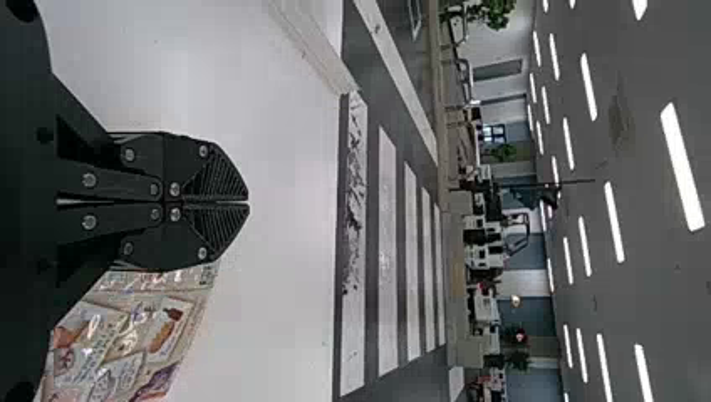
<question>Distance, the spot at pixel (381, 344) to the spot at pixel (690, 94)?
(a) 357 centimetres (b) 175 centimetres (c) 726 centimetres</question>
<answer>a</answer>
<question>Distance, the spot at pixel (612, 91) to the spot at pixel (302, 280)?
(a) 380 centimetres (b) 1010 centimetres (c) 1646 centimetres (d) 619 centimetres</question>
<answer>d</answer>
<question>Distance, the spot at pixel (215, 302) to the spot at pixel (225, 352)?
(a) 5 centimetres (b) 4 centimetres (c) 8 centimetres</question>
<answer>a</answer>
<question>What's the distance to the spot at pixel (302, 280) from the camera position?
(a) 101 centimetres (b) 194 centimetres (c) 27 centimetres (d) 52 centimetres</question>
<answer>d</answer>
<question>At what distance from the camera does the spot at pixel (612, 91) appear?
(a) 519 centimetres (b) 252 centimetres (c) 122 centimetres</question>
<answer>a</answer>
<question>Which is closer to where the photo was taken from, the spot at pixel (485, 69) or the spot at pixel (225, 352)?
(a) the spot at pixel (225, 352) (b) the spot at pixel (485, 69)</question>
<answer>a</answer>
